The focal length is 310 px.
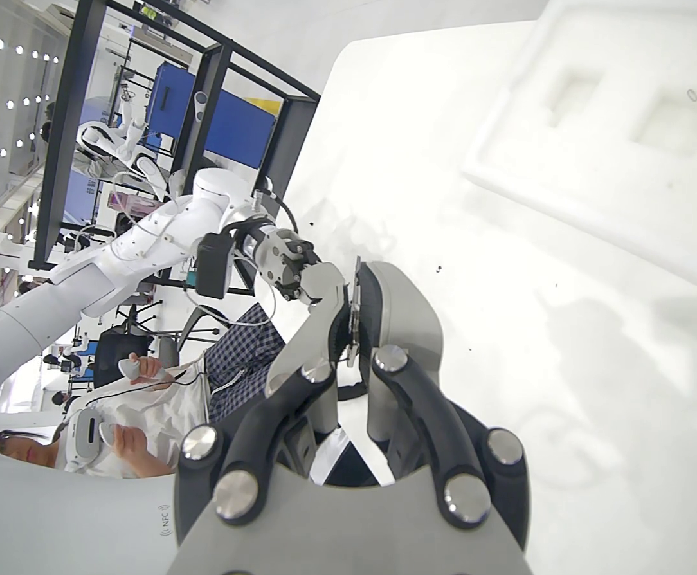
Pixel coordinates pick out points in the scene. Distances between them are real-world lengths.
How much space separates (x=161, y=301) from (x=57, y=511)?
14.854 ft

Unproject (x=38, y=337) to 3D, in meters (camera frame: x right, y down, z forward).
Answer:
(-0.490, 0.079, 0.468)

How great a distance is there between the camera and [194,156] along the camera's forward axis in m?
0.940

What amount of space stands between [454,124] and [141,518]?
2.026 ft

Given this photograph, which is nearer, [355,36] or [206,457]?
[206,457]

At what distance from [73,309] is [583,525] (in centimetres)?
72.3

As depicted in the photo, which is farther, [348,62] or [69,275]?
[348,62]

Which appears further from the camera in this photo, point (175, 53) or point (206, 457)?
point (175, 53)

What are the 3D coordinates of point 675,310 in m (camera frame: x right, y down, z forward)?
(0.255, 0.018, 0.214)

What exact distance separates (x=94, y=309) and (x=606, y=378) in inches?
27.52

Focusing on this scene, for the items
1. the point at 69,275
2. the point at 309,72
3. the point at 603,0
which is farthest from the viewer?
the point at 309,72

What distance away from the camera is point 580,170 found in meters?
0.250

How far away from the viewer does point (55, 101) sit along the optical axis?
713 mm

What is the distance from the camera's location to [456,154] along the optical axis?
389mm

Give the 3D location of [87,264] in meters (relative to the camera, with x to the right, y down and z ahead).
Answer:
(-0.426, -0.038, 0.494)

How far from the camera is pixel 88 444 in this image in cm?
79.3

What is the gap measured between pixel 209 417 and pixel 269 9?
3792mm

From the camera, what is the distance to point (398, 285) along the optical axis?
10.6 centimetres

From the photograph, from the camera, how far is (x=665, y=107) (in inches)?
8.20

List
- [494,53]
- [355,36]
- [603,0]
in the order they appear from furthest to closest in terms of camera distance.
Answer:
[355,36], [494,53], [603,0]

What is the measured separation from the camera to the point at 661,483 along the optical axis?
20.4 centimetres

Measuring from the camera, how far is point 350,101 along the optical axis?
23.04 inches

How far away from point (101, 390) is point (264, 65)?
1.095m
